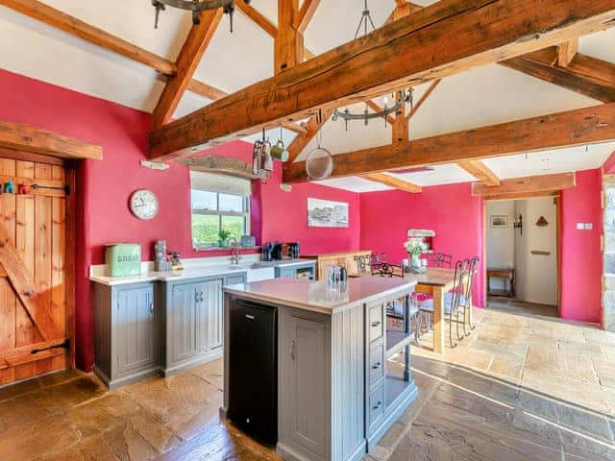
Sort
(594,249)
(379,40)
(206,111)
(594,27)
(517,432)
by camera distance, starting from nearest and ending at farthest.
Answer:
(594,27) → (379,40) → (517,432) → (206,111) → (594,249)

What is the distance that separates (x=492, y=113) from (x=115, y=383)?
4.50m

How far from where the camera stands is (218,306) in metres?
3.29

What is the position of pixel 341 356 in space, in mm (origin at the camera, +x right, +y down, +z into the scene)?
(189, 700, 1673)

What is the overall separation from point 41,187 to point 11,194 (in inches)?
8.9

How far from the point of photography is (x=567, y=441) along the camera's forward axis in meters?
1.98

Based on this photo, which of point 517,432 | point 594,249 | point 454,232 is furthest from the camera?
point 454,232

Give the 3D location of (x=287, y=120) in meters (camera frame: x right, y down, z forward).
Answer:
(-0.14, -0.79, 2.16)

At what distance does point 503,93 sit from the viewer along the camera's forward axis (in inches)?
122

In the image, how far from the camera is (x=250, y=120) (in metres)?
2.27

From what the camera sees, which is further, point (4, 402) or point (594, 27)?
point (4, 402)

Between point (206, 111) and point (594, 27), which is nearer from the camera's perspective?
point (594, 27)

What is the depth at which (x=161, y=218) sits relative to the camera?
11.2ft

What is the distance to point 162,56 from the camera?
288cm

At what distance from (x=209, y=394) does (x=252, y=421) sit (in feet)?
2.45

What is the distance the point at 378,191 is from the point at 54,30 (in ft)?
19.4

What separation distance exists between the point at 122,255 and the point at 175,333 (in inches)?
35.5

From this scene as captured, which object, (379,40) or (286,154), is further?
(286,154)

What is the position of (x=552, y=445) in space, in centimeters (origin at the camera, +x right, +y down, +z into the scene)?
(158, 138, 194)

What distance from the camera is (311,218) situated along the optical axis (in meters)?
5.68

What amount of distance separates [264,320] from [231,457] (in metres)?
0.84

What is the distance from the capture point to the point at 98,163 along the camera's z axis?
2.94 m

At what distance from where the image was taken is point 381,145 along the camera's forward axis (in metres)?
4.21
